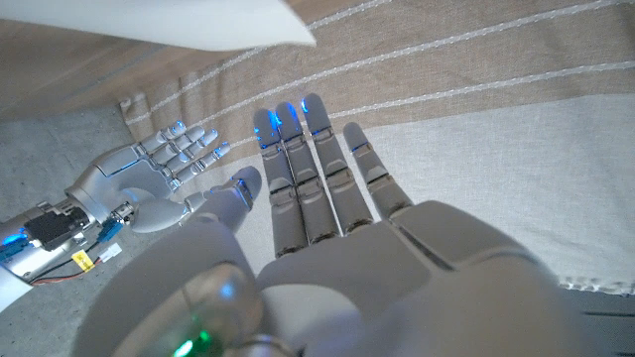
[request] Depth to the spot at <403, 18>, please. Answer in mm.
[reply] 515 millimeters
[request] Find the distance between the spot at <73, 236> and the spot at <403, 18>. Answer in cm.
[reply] 67.9 centimeters
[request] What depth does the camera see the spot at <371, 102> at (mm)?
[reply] 611 millimeters
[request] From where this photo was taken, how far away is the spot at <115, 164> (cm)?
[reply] 29.1 centimeters
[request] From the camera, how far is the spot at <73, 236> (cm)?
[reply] 24.2 centimeters
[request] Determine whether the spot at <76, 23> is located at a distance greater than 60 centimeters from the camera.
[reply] No
